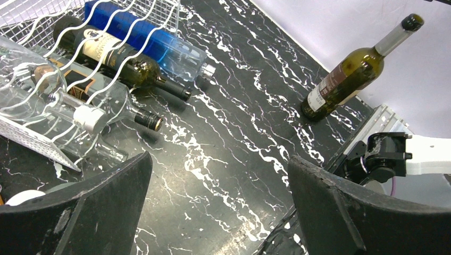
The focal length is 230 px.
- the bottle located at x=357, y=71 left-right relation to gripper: right
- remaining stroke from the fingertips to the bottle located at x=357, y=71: 0.301 metres
